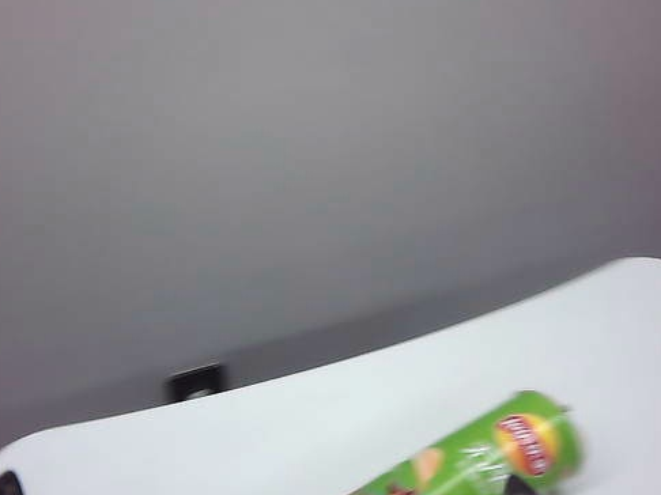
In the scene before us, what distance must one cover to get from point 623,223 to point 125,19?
90.7 centimetres

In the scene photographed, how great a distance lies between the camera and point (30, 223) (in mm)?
724

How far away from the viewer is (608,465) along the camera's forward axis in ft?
1.543

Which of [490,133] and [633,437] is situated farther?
[490,133]

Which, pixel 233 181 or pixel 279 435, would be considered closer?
pixel 279 435

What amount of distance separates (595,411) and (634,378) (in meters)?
0.061

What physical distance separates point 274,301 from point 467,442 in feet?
1.837

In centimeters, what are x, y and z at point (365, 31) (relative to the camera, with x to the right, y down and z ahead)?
(4.2, -26.2, 75.3)

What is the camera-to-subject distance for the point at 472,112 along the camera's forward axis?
0.880 meters

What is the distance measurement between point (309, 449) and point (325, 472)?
26 mm

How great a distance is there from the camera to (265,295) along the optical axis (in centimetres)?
92.4

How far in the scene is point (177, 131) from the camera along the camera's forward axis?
73.1 cm

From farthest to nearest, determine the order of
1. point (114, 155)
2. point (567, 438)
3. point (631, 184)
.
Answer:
point (631, 184) → point (114, 155) → point (567, 438)

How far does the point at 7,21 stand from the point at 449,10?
0.503m

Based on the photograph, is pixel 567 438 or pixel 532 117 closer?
pixel 567 438

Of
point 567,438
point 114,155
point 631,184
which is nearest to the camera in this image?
point 567,438

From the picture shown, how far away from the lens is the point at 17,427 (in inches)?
34.59

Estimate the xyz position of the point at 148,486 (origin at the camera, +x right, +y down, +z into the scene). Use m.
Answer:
(-0.135, 0.178, 0.459)

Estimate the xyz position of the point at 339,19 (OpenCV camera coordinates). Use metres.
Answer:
(0.010, -0.270, 0.732)

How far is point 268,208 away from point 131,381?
338mm

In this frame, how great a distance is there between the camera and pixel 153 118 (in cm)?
71.2

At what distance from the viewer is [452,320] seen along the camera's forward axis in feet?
3.662

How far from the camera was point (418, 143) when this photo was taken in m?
0.877
